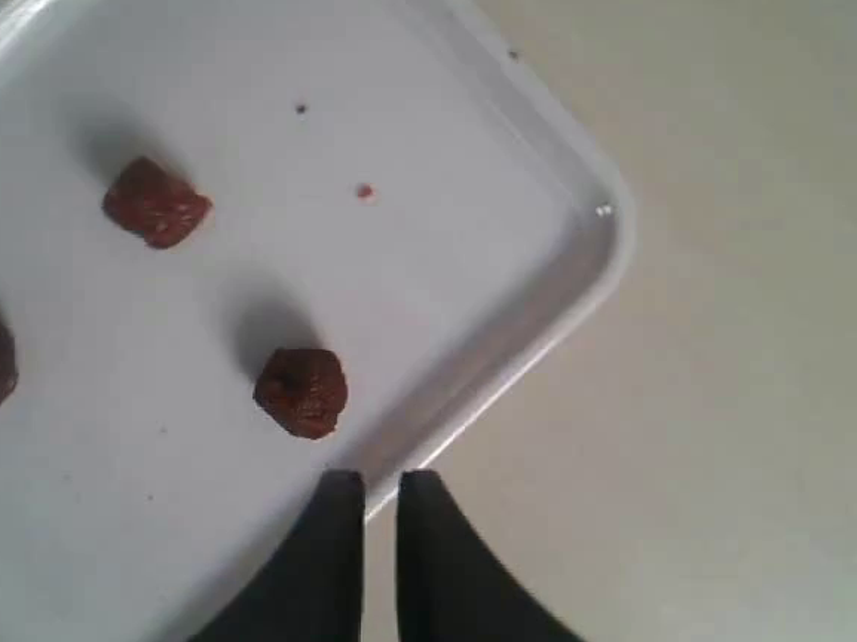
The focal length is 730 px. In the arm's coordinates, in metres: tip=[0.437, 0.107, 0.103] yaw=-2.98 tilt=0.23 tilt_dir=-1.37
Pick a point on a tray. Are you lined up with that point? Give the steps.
Tray: at (89, 516)
Spot straight below the gripper: (375, 372)
Gap right in the image ≈ -0.092 m
Gap up in the image ≈ -0.049 m
Image right, in the arm's axes = (cos(yaw), sin(yaw)) = (cos(-2.98), sin(-2.98)) = (-0.987, -0.161)
Image up, in the arm's axes = (-sin(yaw), cos(yaw)) = (0.161, -0.987)
Move = gap right · image right + gap up · image up = -0.092 · (-0.987, -0.161) + (-0.049) · (0.161, -0.987) = (0.083, 0.063) m
Target = tip + move = (0.437, 0.107) + (0.083, 0.063) = (0.520, 0.170) m
Length of the move = √(0.083² + 0.063²) = 0.104 m
Lined up (within 0.02 m)? 0.104 ≥ 0.02, so no
